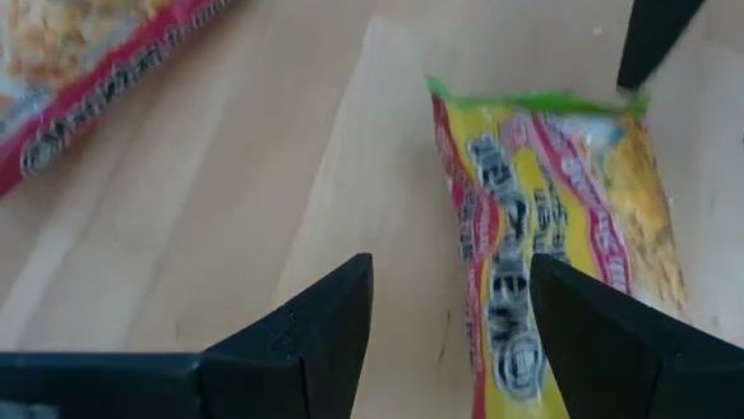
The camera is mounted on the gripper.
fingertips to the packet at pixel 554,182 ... 0.08 m
